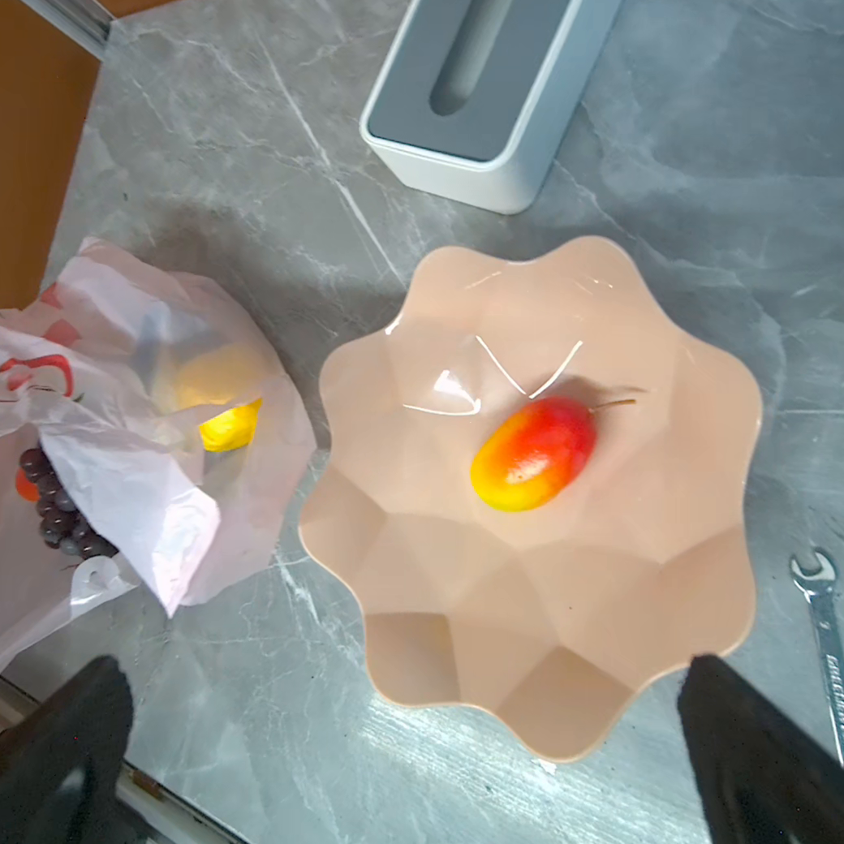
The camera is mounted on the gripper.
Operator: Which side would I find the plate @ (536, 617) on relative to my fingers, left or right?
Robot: Right, that's it.
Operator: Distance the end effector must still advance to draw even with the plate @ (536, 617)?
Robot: Estimated 6.3in.
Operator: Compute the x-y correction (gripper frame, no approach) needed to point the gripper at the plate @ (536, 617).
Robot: Go 2.7in right and 6.5in down.
